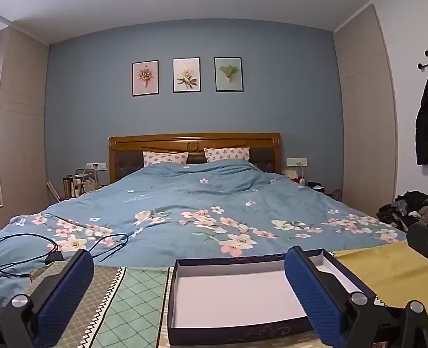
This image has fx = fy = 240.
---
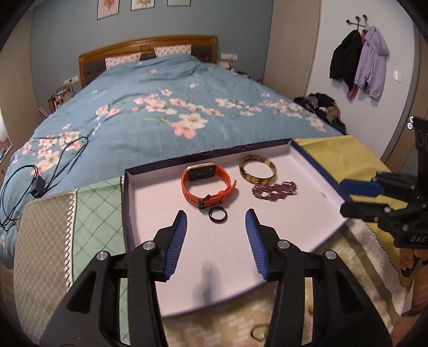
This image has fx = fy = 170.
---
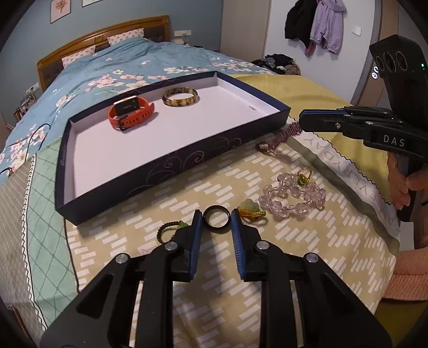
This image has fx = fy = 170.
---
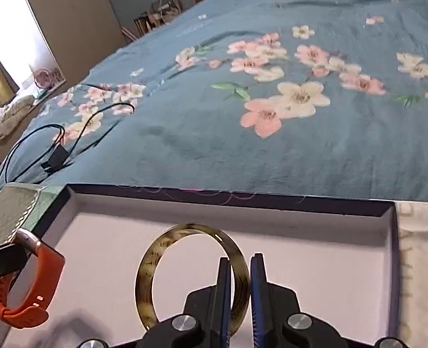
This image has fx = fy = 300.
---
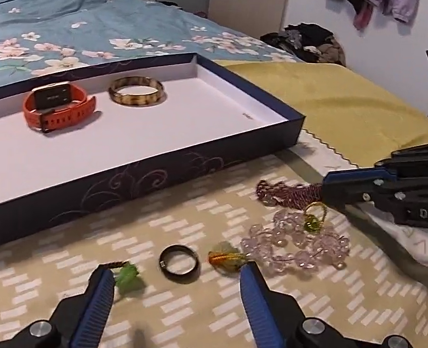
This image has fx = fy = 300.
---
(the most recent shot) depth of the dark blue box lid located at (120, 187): 0.6 feet
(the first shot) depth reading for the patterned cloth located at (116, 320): 0.9 feet
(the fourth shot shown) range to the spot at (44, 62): 7.0 feet
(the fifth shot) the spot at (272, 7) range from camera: 6.4 feet
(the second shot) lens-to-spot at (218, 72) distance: 4.4 feet
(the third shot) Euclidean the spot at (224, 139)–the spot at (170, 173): 0.2 feet
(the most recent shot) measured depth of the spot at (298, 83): 1.4 feet
